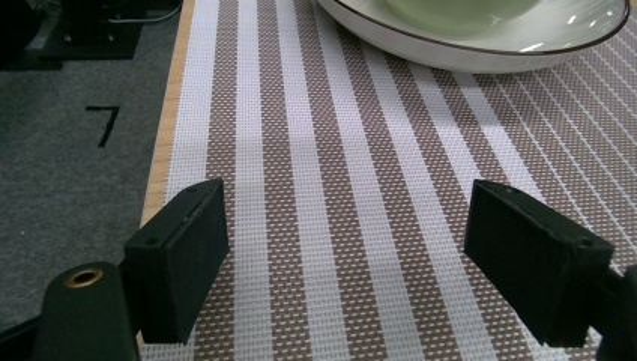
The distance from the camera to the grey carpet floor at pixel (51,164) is 34 inches.
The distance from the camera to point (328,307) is 4 inches.
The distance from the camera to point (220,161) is 5 inches.
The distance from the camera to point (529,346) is 4 inches.
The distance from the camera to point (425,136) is 6 inches.
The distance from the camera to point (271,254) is 4 inches.
